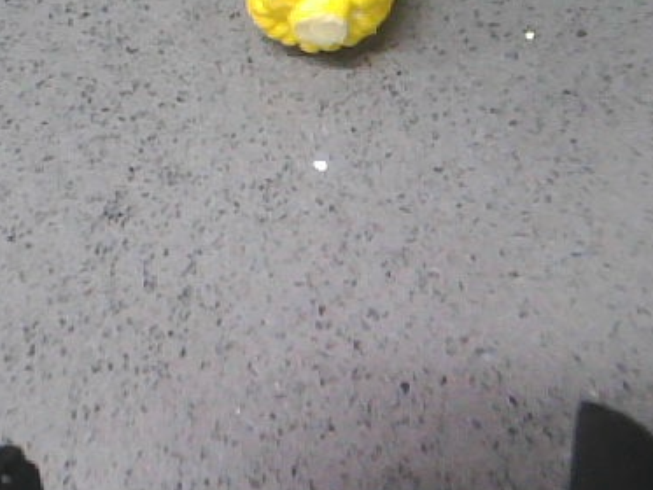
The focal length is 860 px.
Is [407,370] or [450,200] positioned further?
[450,200]

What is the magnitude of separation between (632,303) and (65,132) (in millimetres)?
185

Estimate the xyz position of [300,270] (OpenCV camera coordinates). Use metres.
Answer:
(-0.008, 0.008, 0.263)

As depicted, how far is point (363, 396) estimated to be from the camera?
0.816 ft

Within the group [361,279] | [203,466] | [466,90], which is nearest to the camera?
[203,466]

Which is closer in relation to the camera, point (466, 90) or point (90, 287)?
point (90, 287)

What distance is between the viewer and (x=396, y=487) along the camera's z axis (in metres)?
0.239

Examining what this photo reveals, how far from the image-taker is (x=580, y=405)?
0.250m

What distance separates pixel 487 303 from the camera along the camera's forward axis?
26.1 centimetres

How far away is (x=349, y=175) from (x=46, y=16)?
11.9cm

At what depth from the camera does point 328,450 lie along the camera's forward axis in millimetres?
243

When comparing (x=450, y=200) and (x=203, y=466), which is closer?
(x=203, y=466)

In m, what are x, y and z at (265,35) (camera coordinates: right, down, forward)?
(-0.021, -0.071, 0.296)

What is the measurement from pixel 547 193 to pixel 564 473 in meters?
0.087

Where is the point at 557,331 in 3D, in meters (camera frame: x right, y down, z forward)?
(0.068, 0.026, 0.258)

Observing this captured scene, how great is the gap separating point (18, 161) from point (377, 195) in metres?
0.115

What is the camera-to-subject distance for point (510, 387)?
0.825 feet

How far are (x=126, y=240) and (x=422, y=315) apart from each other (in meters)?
0.094

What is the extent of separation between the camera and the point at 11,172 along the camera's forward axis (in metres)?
0.272

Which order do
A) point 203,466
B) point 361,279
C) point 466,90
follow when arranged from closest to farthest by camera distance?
point 203,466
point 361,279
point 466,90

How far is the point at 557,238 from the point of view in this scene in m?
0.270

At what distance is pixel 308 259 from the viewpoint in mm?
264

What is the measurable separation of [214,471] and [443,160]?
0.121m
